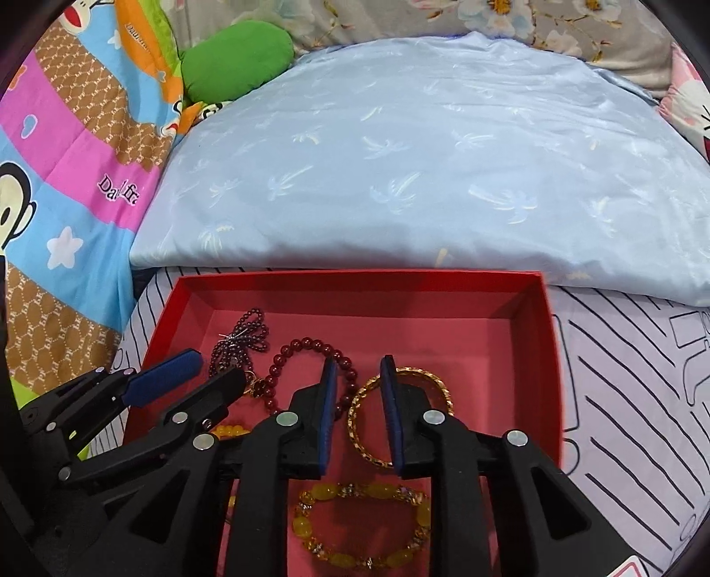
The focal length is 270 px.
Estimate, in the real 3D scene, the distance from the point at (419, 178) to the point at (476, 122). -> 4.8 inches
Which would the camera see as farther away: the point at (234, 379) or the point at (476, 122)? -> the point at (476, 122)
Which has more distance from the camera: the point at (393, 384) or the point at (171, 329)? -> the point at (171, 329)
